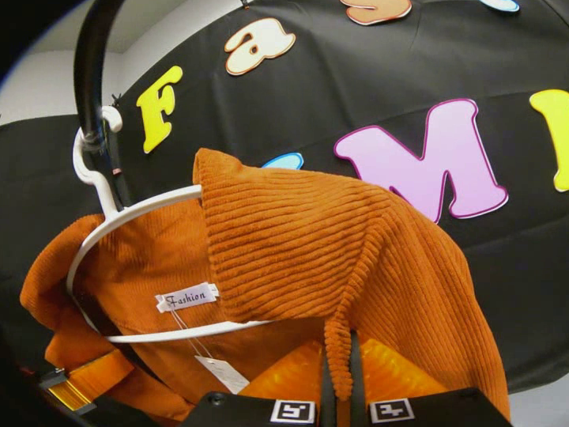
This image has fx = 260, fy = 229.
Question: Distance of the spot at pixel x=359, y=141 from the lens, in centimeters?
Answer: Around 53.3 cm.

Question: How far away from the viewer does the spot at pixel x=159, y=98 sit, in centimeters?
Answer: The depth is 79.6 cm.

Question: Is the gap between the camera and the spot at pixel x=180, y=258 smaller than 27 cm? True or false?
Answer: True

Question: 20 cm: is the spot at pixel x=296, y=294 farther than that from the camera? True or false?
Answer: False

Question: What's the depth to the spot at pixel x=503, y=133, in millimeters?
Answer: Roughly 380 mm from the viewpoint.

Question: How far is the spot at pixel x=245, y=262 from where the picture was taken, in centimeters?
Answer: I'd say 9.9 cm.

